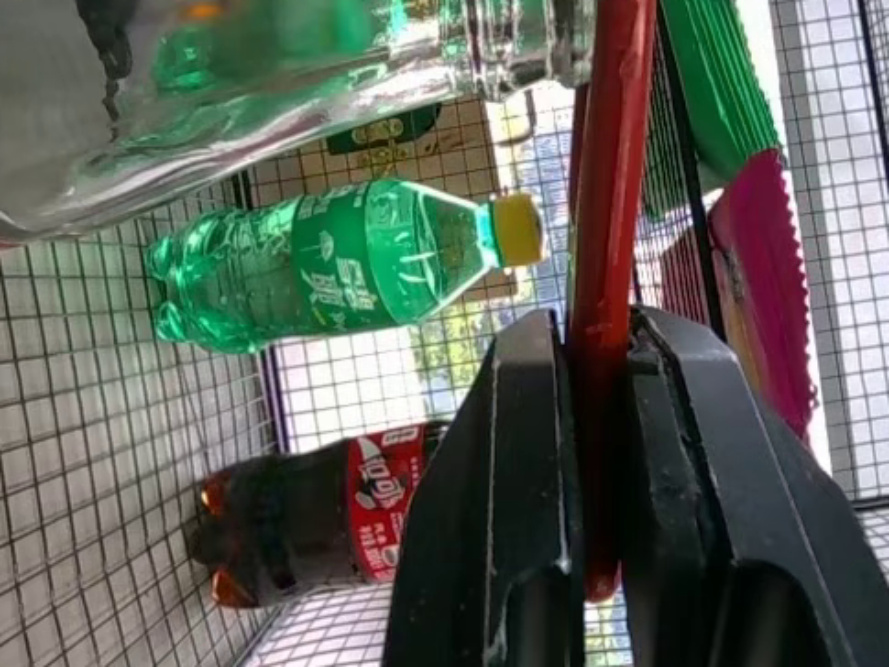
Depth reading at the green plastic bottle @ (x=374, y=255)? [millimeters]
272
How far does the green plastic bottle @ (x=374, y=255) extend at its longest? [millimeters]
155
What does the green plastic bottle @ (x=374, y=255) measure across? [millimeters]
56
